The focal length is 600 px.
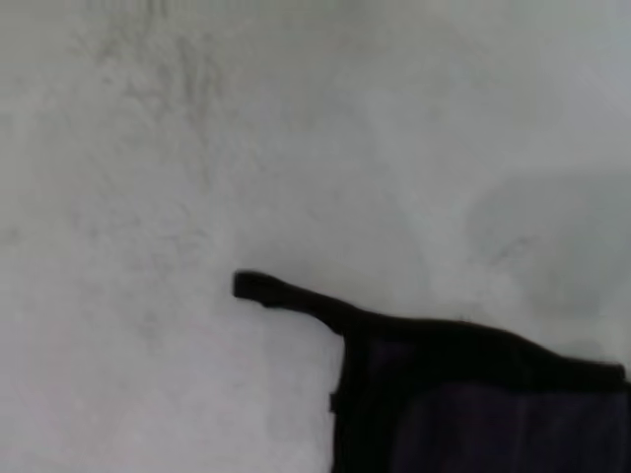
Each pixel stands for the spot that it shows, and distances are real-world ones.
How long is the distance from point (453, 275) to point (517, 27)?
9.9cm

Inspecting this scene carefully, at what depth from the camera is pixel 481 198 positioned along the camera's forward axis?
0.714 ft

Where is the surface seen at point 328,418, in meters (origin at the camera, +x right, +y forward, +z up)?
(0.002, 0.207, -0.062)

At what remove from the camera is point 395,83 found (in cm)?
22.0

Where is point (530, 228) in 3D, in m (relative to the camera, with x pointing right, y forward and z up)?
(0.076, 0.218, 0.004)

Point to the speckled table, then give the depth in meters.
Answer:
(197, 177), 0.214 meters

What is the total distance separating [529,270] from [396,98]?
7.9cm

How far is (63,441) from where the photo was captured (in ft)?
0.666

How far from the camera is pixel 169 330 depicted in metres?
0.208

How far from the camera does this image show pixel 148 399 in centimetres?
20.6

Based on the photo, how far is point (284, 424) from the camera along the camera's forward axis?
0.676ft

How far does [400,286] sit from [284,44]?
9.8 centimetres

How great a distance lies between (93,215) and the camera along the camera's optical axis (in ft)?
0.692

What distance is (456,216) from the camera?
0.710ft

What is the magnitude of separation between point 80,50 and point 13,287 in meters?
0.087

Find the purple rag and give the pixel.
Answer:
[473,415]
